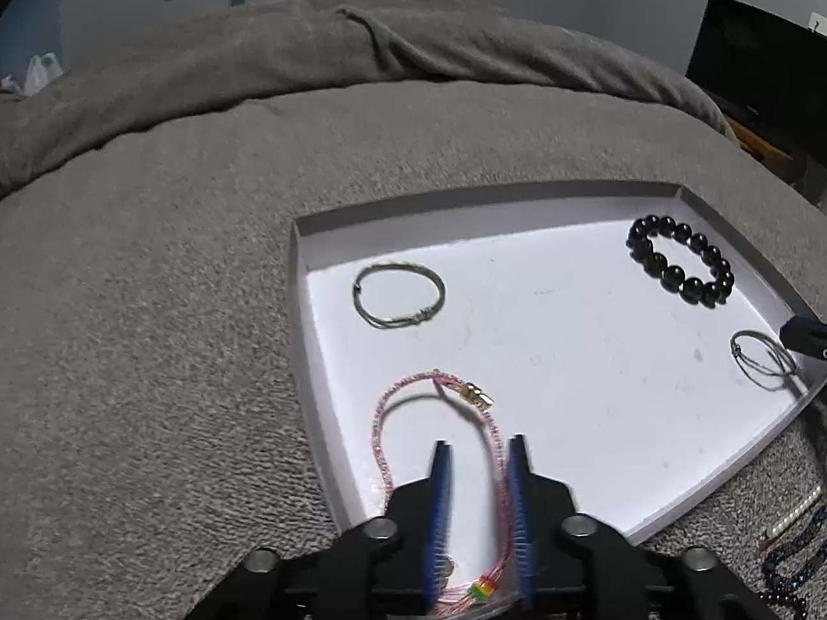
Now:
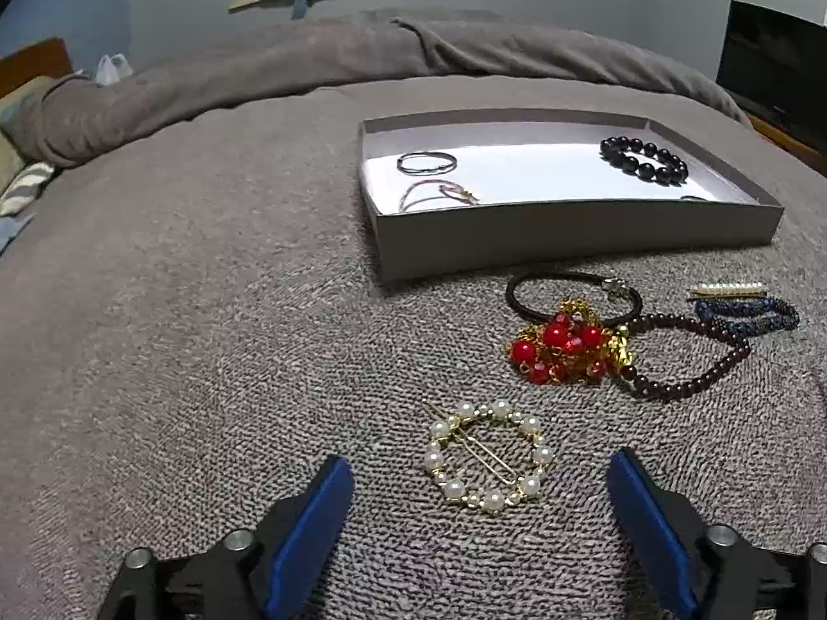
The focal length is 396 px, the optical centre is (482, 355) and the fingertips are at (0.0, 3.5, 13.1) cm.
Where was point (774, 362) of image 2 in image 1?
[822, 616]
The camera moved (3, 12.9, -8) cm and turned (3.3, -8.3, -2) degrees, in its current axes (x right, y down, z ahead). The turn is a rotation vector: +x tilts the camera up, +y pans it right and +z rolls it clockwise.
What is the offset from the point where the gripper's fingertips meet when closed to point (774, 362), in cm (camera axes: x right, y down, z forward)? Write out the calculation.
In image 1: (822, 616)
Lens distortion: too large to triangulate
Depth by eye: about 15.5 cm
Right of the camera: about 14.3 cm
Down from the camera: about 0.4 cm
From the fingertips = (right, down, depth) - fingertips = (14.3, 0.4, 15.5) - (0.0, 3.5, 13.1) = (14.3, -3.1, 2.4) cm
Between the fingers? no
